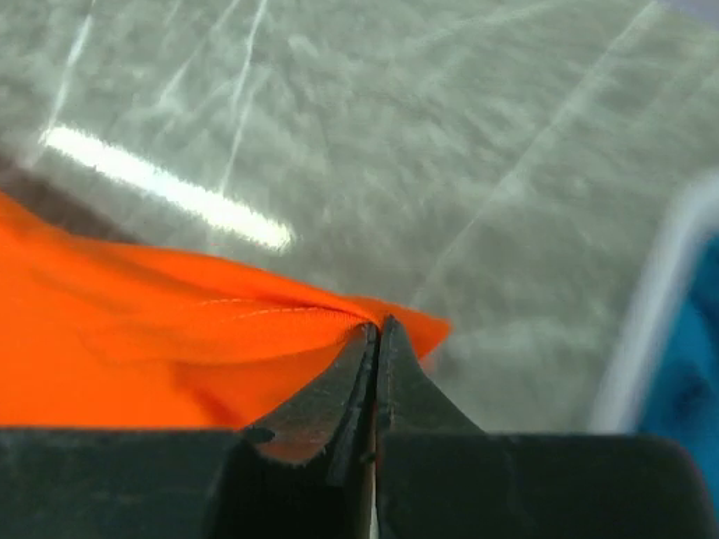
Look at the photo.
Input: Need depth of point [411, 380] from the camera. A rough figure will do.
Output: Looks like 10 centimetres.
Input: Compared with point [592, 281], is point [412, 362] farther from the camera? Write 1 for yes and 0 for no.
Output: 0
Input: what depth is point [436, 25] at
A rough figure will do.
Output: Close to 34 centimetres.
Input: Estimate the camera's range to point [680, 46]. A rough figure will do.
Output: Point [680, 46] sits about 33 centimetres away.
